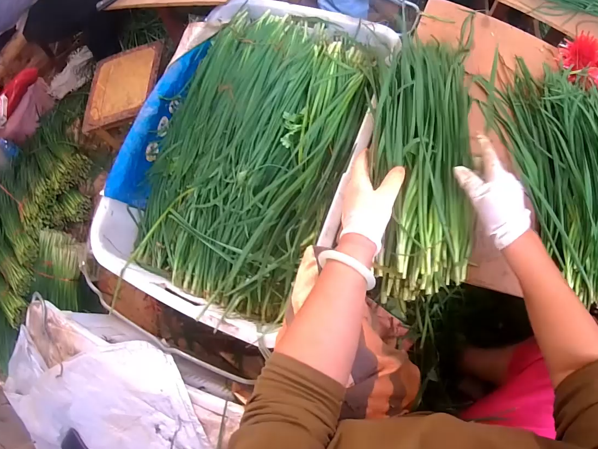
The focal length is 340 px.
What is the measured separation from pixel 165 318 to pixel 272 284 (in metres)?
0.442

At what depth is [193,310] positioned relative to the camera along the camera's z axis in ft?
1.697

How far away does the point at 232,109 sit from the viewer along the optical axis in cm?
65.5

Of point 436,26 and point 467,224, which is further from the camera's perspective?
point 436,26

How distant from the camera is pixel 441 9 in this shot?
0.552 metres

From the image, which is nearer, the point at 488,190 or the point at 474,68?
the point at 488,190

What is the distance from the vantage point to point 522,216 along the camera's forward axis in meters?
0.354

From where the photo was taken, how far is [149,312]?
863 mm

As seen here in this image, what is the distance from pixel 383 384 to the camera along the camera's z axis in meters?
0.409

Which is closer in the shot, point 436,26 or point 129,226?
point 436,26

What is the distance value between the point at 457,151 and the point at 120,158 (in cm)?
61.0

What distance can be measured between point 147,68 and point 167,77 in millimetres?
195

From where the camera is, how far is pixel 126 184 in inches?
23.94

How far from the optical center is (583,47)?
438 mm

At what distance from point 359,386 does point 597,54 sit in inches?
31.12

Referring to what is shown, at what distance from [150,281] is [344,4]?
2.910 ft

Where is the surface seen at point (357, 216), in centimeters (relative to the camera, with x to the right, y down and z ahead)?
(7.1, -0.9, 40.2)

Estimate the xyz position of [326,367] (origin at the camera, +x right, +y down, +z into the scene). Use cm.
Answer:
(2.2, 15.0, 33.2)

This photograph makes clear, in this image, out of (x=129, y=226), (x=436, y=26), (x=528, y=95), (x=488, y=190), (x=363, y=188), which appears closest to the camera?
(x=488, y=190)

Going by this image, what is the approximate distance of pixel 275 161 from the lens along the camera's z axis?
2.098ft

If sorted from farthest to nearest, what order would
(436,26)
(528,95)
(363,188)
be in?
1. (436,26)
2. (528,95)
3. (363,188)

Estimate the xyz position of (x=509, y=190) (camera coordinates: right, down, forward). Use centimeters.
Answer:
(26.0, -4.1, 35.7)

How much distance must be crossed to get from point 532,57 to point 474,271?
19.13 inches
